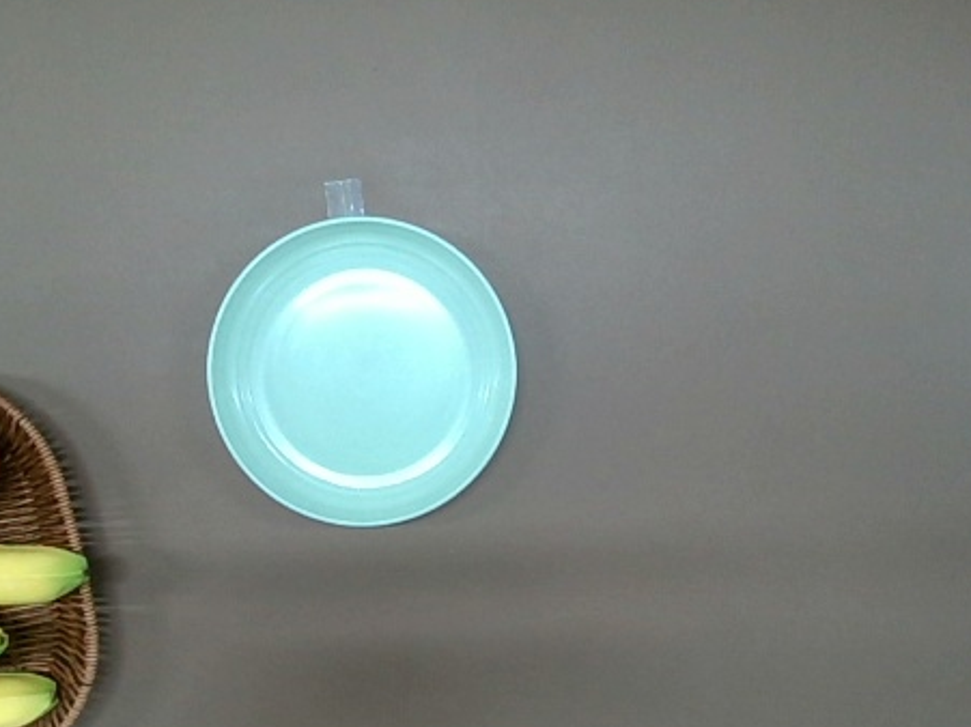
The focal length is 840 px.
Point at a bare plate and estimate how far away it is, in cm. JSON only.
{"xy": [364, 371], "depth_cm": 55.2}
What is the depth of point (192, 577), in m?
0.577
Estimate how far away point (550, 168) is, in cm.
54.0
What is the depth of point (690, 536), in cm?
56.3
